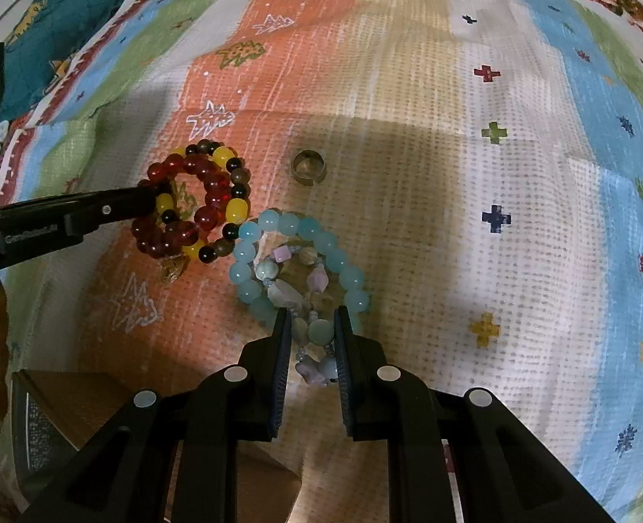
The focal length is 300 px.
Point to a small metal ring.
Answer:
[308, 166]

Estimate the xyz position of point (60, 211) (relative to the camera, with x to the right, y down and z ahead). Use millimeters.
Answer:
(-107, -19, 87)

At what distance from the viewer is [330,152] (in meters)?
0.161

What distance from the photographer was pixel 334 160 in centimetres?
15.9

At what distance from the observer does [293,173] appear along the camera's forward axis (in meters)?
0.160

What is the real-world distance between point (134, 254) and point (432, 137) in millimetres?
195

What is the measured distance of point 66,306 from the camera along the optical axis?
158 mm

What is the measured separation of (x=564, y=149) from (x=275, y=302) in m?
0.199

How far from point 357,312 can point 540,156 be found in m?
0.144

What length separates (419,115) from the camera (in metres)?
0.158

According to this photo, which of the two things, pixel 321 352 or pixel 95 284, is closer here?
pixel 321 352

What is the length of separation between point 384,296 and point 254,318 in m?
0.063

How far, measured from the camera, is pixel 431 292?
13.2 centimetres

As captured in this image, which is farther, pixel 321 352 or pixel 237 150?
pixel 237 150

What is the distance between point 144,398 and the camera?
0.064 meters

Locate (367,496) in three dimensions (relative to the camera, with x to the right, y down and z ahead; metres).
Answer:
(0.022, 0.111, 0.107)

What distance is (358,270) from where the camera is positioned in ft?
0.460

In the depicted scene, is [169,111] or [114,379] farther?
[169,111]

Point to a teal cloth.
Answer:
(75, 11)

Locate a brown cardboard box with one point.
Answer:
[90, 420]
